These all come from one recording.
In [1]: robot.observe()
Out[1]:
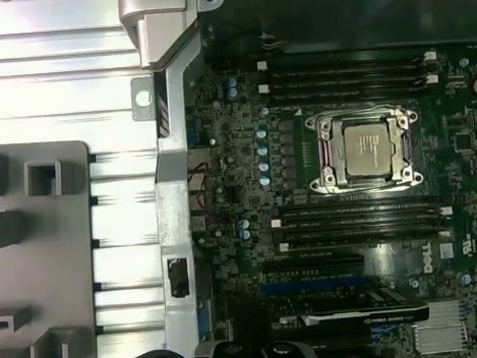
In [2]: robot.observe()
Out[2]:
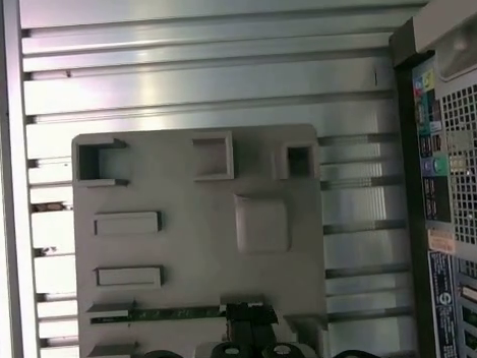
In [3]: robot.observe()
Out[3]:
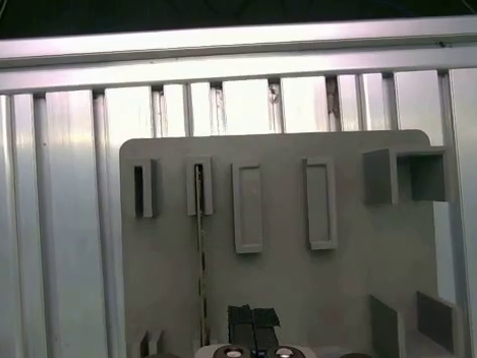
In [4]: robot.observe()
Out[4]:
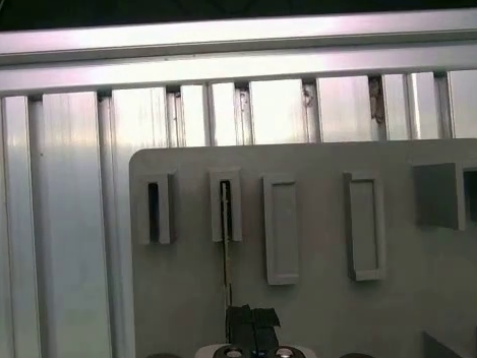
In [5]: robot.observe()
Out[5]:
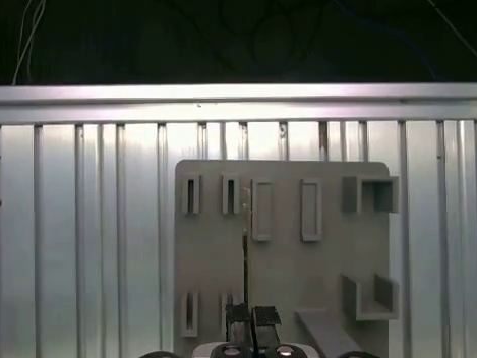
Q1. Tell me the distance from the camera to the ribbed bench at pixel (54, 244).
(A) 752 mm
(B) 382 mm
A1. B

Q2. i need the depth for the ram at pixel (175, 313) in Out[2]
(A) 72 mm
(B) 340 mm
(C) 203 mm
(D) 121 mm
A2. B

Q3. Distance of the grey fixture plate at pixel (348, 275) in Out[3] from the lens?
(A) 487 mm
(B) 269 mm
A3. B

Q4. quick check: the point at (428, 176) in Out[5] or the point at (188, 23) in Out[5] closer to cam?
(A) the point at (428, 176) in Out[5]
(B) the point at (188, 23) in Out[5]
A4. A

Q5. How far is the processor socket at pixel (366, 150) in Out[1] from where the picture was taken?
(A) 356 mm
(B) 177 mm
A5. A

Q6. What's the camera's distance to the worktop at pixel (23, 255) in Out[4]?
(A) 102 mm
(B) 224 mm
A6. B

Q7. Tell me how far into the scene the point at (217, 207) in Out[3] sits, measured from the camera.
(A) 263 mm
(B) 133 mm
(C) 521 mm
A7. A

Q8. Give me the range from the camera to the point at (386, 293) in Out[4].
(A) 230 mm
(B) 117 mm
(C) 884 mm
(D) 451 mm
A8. A

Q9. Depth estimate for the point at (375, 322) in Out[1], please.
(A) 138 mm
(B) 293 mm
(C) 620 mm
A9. B

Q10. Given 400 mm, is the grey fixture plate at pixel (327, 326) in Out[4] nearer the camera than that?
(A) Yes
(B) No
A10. A

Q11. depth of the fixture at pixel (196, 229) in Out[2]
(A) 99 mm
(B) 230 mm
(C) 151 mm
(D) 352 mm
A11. D

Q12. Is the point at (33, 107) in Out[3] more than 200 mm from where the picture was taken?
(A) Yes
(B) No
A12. A

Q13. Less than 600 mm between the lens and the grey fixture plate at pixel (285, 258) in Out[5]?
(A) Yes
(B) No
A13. A

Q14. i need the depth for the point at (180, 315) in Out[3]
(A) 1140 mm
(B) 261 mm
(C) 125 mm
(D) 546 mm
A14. B

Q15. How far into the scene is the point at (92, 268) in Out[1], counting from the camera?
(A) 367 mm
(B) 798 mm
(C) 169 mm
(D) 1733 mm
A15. A

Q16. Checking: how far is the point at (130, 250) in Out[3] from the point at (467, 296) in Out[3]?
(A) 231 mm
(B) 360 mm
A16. A

